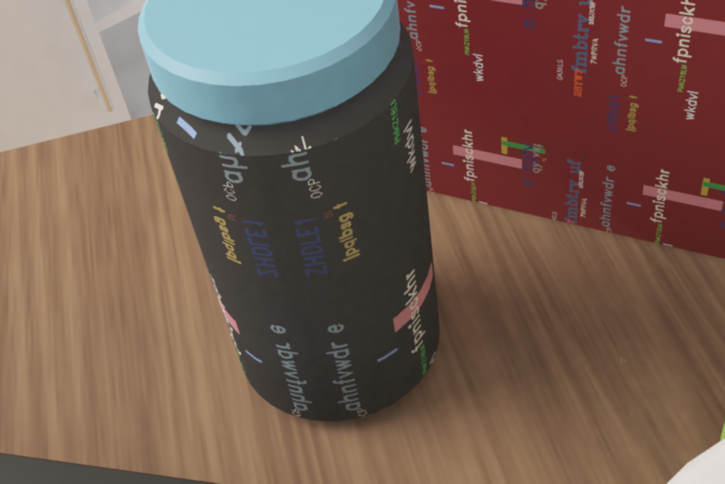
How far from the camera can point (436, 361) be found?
32.3 cm

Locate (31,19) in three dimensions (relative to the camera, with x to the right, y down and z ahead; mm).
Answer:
(-372, -250, 1111)

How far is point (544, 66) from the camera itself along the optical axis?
0.310 m

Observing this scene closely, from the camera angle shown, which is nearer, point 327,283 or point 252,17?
point 252,17

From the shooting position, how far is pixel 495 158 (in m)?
0.348

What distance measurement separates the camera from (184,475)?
1.002ft

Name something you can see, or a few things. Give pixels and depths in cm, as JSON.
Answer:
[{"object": "jar", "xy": [303, 190], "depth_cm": 23.3}]

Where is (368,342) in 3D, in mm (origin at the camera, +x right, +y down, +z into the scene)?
(2, 29, 281)

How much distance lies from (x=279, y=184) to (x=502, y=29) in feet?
0.366

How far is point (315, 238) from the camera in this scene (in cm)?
24.5

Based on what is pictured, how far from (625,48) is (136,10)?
3.300 ft

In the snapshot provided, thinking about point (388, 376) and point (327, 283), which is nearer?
point (327, 283)

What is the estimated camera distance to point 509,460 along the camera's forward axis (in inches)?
11.65

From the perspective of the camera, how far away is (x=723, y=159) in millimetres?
307

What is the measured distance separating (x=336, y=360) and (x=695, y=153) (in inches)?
5.14

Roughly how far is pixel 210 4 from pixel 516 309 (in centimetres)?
15.5

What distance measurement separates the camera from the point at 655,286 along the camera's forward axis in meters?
0.334

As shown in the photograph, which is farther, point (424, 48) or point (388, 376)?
point (424, 48)
